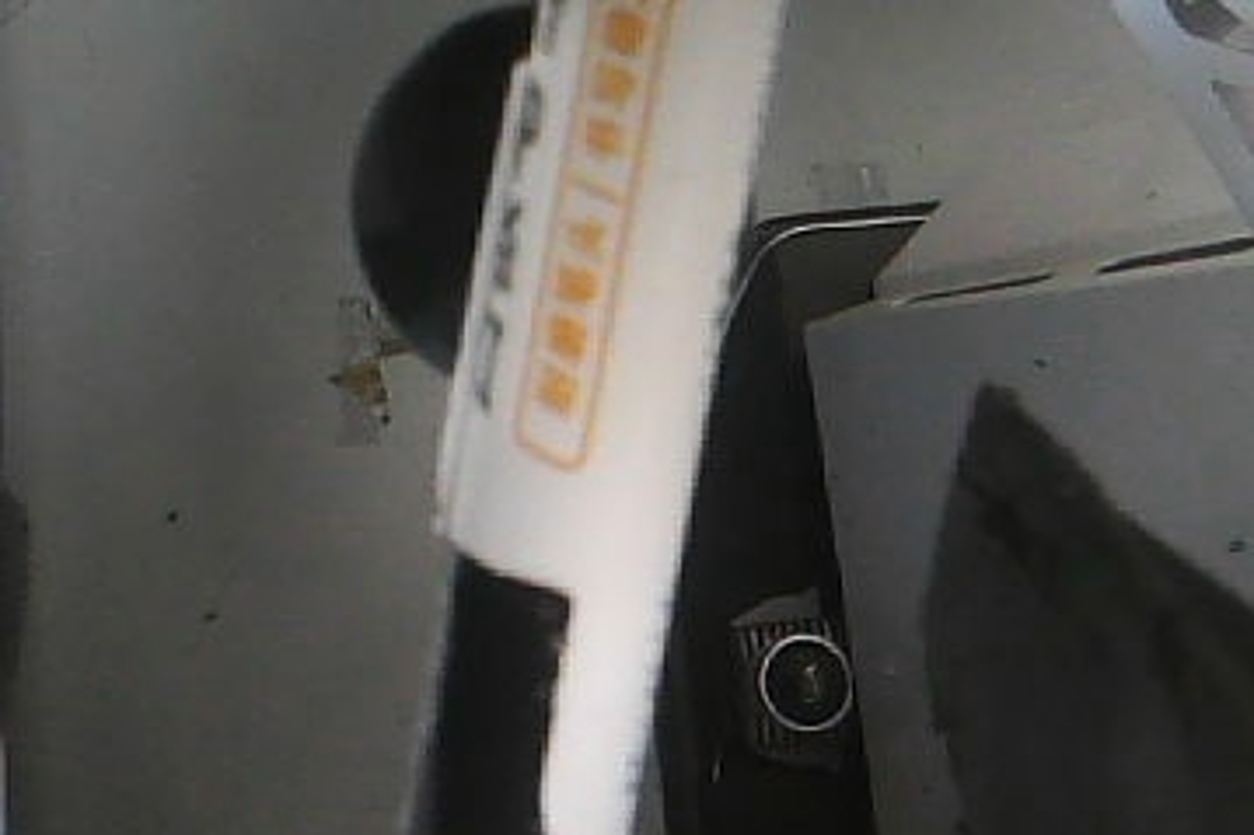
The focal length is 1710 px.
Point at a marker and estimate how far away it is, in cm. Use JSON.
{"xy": [640, 85], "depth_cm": 9.6}
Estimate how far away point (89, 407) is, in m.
1.102
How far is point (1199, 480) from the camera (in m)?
0.621
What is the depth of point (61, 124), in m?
1.147
